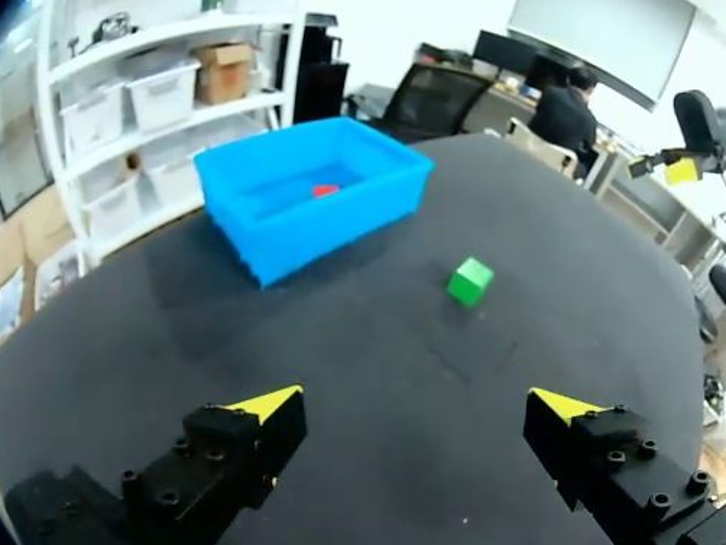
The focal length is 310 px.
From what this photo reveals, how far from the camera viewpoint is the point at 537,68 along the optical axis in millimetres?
1992

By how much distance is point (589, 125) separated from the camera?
1317 mm

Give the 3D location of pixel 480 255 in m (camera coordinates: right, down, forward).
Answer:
(0.139, -0.021, 0.342)

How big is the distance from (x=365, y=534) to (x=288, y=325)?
0.168m

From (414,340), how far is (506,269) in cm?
16.3

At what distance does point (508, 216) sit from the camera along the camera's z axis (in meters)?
0.420

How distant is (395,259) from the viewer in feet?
1.033

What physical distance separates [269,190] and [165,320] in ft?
0.686

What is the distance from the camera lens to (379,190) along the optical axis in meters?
0.297

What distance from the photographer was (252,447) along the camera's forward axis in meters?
0.070

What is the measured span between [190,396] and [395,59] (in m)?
2.521

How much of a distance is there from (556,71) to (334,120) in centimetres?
277.4

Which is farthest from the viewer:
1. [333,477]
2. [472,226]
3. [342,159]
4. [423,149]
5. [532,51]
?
[532,51]

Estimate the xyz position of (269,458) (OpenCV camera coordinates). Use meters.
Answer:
(-0.031, 0.056, 0.078)

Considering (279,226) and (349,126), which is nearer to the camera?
(279,226)

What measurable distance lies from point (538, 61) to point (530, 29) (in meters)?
0.523

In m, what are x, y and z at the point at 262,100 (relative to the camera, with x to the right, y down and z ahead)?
(-0.485, -0.768, 1.177)

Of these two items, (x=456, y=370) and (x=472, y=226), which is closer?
(x=456, y=370)

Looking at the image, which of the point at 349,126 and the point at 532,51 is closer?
the point at 349,126

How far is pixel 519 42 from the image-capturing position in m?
1.959

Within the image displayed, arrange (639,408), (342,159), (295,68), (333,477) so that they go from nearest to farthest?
(333,477), (639,408), (342,159), (295,68)

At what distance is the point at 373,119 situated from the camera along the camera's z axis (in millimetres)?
1206

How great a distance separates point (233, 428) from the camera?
2.73 inches
